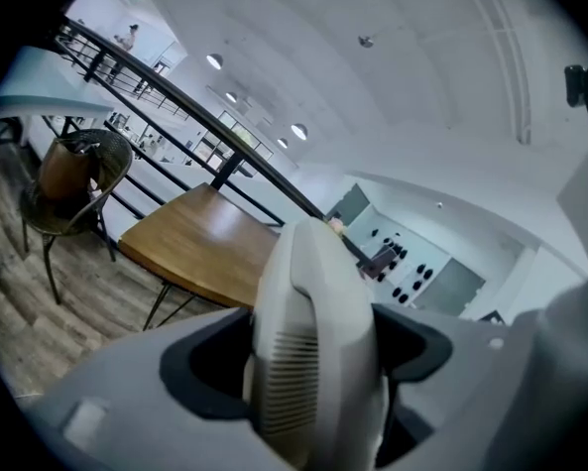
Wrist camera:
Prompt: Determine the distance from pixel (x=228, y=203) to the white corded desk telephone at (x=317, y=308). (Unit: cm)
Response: 104.9

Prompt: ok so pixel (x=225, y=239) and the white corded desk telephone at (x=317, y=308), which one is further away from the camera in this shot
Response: pixel (x=225, y=239)

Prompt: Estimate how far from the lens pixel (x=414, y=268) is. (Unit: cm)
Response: 334.3

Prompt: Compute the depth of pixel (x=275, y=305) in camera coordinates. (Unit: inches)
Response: 3.7

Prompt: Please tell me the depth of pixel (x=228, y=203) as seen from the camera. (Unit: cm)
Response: 98.5

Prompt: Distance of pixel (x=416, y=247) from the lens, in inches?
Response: 138.5

